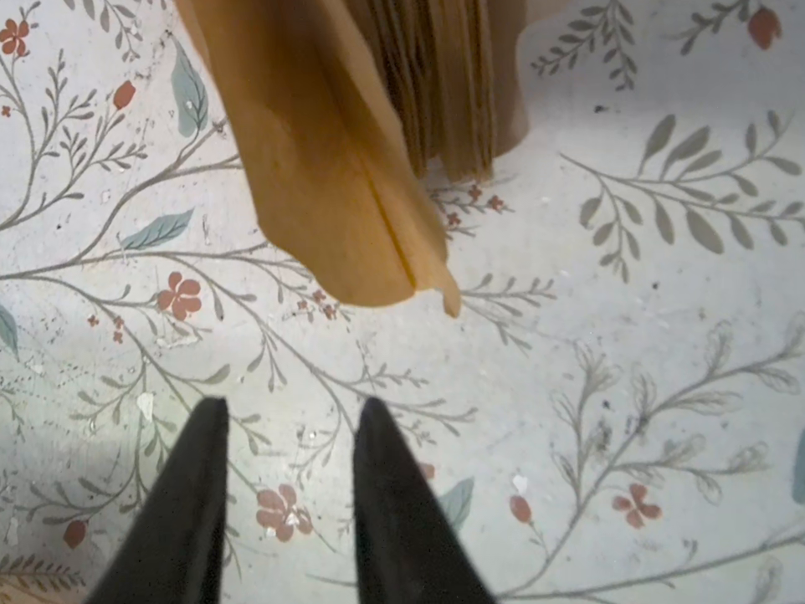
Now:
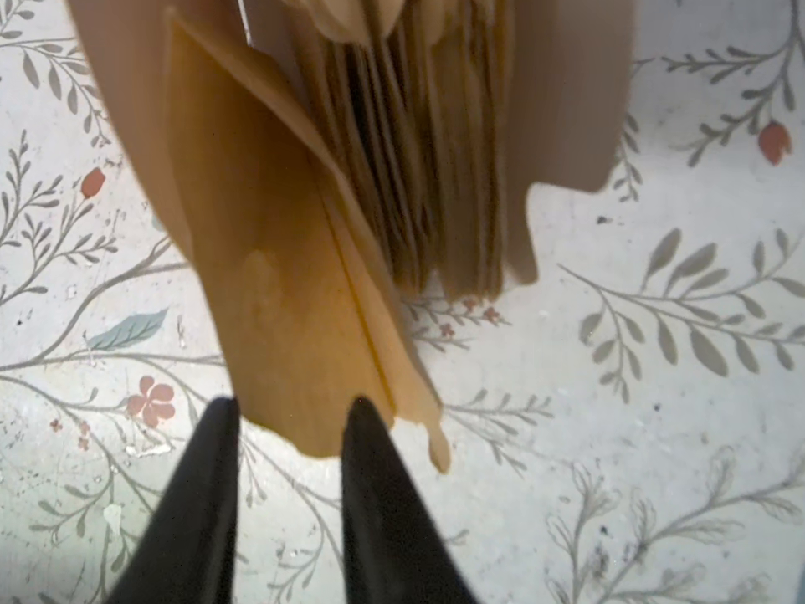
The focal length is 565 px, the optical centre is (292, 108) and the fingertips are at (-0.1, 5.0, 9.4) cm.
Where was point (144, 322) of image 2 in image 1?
[172, 222]
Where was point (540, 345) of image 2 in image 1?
[542, 229]
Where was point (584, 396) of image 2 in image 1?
[585, 277]
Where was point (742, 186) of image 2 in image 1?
[734, 71]
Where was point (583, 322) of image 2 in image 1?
[583, 206]
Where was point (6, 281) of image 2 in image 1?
[46, 189]
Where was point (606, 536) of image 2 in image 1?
[608, 410]
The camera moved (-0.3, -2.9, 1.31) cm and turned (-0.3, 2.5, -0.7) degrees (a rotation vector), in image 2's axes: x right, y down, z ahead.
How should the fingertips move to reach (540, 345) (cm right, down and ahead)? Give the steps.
Same point in image 1: (542, 229)
Lens distortion: small
Without the rotation = (542, 229) rotated by (0.3, -2.5, 0.7) degrees = (511, 227)
Disparity in y = 227 - 345 = -118 px
Pixels from centre = 227 - 108 = 119 px
Depth = (focal length * move down - pixels from centre * move ahead) / disparity = (565 * (-2.9) - 119 * 1.31) / (-118) = (-1638.5 - 155.89) / (-118) = -1794.39 / (-118) = 15.2 cm
Right of the camera: about 6.8 cm
Down from the camera: about 6.0 cm
From the fingertips = (right, down, depth) - fingertips = (6.8, 6.0, 15.2) - (-0.1, 5.0, 9.4) = (6.9, 1.0, 5.8) cm
Would closing now pinch that exact spot? no
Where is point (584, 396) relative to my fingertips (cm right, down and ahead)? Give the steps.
Same point in image 1: (585, 277)
Lens distortion: small
Without the rotation = (585, 277) rotated by (0.3, -2.5, 0.7) degrees = (552, 274)
Disparity in y = 274 - 396 = -122 px
Pixels from centre = 274 - 108 = 166 px
Depth = (focal length * move down - pixels from centre * move ahead) / disparity = (565 * (-2.9) - 166 * 1.31) / (-122) = (-1638.5 - 217.46) / (-122) = -1855.96 / (-122) = 15.2 cm
Right of the camera: about 7.9 cm
Down from the camera: about 7.3 cm
From the fingertips = (right, down, depth) - fingertips = (7.9, 7.3, 15.2) - (-0.1, 5.0, 9.4) = (8.0, 2.3, 5.8) cm
Would closing now pinch that exact spot? no
